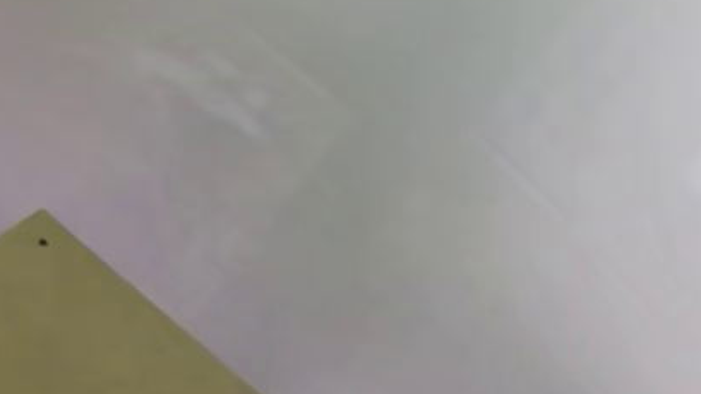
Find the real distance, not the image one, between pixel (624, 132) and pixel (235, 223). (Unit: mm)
Straight line: 323 mm.
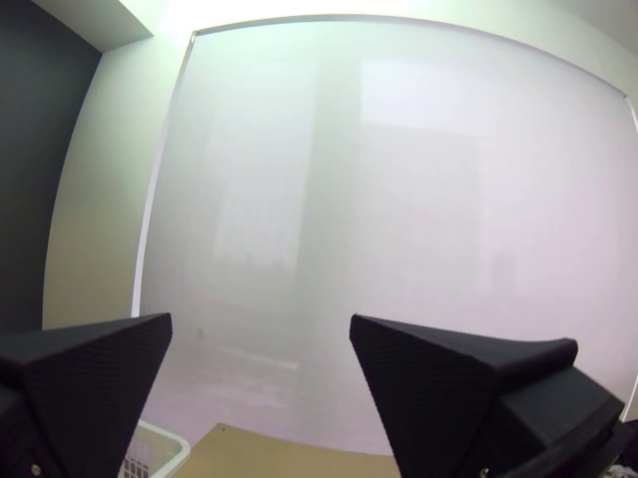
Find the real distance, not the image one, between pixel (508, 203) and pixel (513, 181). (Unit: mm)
Straight line: 69 mm.
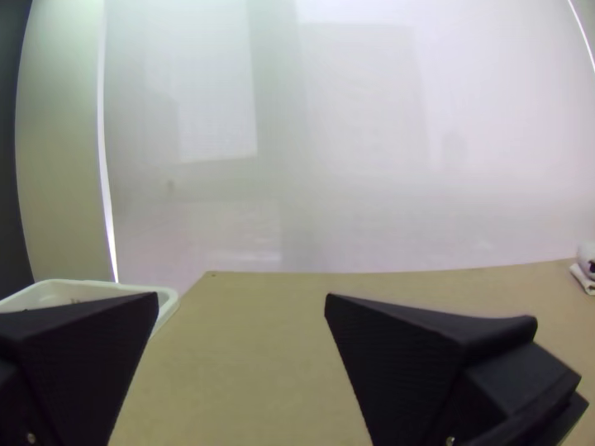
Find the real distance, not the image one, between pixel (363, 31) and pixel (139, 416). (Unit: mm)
Straight line: 798 mm.
